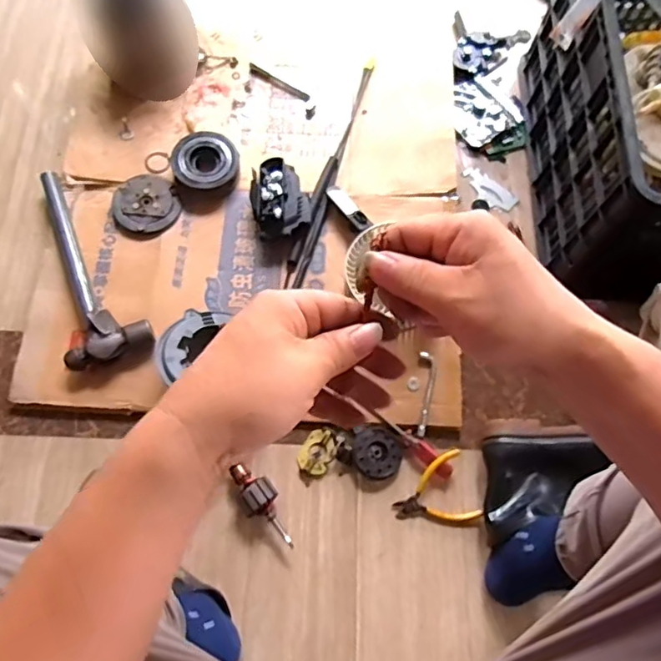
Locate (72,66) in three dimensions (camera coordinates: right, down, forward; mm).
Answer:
(-458, -468, 1009)

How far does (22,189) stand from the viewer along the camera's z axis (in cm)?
92.9

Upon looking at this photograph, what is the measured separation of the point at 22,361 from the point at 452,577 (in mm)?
667

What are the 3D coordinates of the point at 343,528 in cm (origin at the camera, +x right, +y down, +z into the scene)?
(1.7, 26.7, 76.5)

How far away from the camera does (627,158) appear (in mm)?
652

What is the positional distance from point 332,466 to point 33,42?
927 mm

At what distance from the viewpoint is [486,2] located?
1.087 metres

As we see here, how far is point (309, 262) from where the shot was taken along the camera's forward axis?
0.881m

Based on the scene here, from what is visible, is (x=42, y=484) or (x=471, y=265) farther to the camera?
(x=42, y=484)

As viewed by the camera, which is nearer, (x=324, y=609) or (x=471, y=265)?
(x=471, y=265)

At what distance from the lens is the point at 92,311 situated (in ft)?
2.621

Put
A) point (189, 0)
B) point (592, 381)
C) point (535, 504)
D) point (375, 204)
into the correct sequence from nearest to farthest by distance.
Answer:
point (592, 381) < point (535, 504) < point (375, 204) < point (189, 0)

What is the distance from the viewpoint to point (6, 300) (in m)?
0.877

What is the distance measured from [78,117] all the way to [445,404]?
0.776m

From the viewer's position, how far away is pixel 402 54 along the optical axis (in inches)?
39.64

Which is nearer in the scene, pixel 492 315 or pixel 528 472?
pixel 492 315

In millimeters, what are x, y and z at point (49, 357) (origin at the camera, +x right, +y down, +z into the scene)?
(-399, 39, 809)

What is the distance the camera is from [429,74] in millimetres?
993

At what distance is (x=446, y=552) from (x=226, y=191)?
24.71 inches

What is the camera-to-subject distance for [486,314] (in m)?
0.288

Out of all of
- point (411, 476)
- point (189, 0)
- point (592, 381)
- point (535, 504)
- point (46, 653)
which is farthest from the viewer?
point (189, 0)

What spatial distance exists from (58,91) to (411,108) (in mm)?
613

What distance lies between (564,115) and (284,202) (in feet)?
1.459
